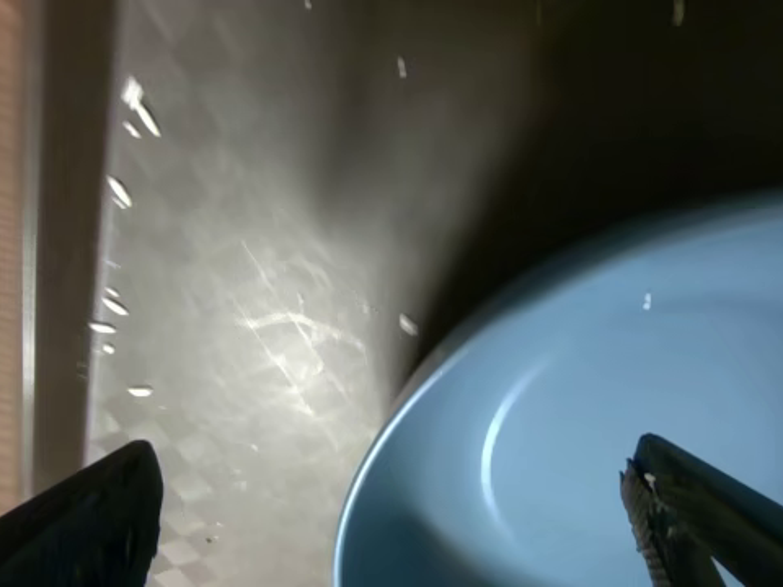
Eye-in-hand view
the light blue bowl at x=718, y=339 from gripper fingertips: 4.3 inches
